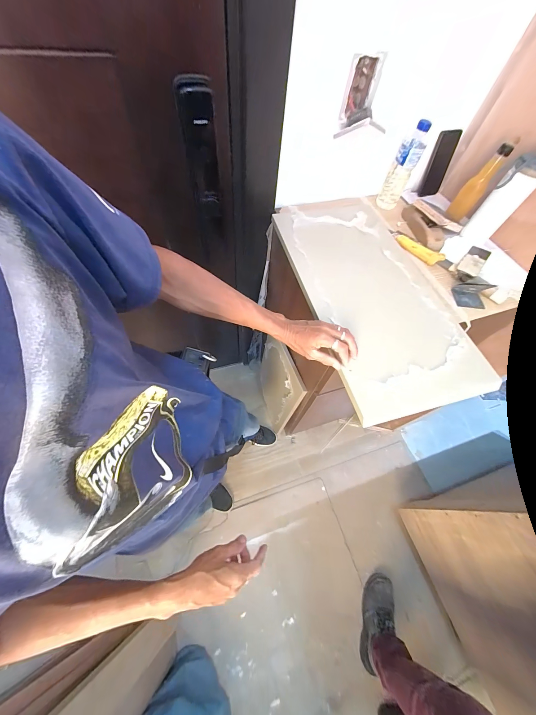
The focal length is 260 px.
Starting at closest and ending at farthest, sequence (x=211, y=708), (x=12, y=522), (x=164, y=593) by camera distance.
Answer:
(x=12, y=522), (x=164, y=593), (x=211, y=708)

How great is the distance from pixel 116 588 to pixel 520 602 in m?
1.008

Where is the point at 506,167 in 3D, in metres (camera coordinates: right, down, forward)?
(0.614, -0.490, 0.664)

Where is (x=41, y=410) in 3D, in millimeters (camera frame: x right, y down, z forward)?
(-136, 32, 155)

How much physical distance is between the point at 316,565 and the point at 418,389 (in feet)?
3.628

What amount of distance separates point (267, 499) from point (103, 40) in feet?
4.995

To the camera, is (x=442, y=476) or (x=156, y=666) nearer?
(x=156, y=666)

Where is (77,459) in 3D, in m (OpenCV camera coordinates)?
(-0.148, 0.079, 0.200)

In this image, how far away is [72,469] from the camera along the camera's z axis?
19.9 cm

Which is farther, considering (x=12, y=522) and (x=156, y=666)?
(x=156, y=666)

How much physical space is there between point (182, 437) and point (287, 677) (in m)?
1.228

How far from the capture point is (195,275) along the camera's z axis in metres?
0.412

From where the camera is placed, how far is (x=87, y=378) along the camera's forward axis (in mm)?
180

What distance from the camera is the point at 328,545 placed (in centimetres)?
119.9

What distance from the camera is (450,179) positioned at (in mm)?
890

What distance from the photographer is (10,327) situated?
13.9 cm

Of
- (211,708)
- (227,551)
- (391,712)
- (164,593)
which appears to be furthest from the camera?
(391,712)

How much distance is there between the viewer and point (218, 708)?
2.681ft

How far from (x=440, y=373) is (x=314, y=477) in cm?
101.3

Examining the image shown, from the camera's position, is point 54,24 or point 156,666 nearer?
point 54,24

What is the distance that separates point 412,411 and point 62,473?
51.9cm

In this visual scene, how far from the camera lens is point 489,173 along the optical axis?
0.716 meters

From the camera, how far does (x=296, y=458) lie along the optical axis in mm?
1396
